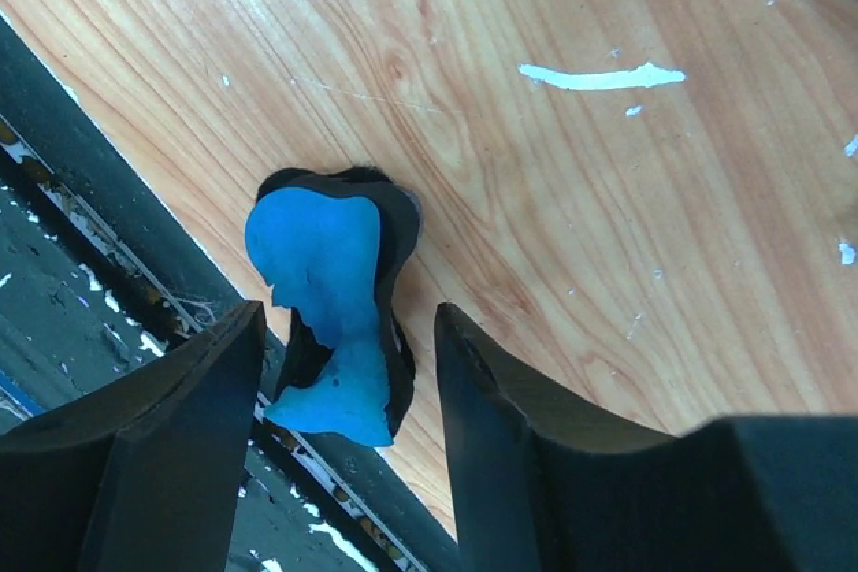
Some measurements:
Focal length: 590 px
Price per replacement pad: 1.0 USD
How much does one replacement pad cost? One replacement pad costs 1.0 USD.
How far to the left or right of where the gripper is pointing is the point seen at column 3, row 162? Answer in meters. Left 0.101m.
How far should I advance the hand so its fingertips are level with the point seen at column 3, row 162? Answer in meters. 0.045m.
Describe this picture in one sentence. Two dark gripper fingers are on either side of a torn blue and black piece of material lying on a wood-grain surface with scattered pale scraps.
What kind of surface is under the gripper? A light wood-grain surface
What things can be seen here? Two dark gripper fingers, a torn blue and black piece, pale scraps, a wood-grain surface and a dark edge strip.
